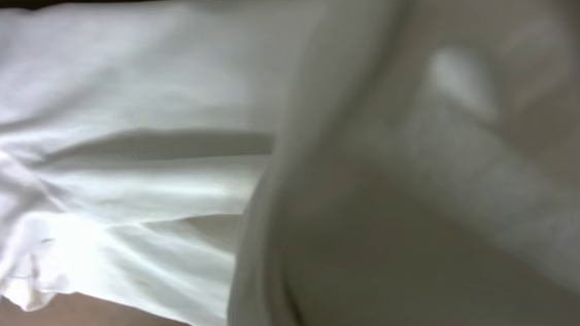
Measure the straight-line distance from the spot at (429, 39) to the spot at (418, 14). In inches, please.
0.4
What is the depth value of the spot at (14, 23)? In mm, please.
198
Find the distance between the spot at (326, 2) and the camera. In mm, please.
131
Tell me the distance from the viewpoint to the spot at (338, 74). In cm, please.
12.9
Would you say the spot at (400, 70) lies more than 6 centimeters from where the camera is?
Yep.
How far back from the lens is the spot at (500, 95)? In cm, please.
11.1
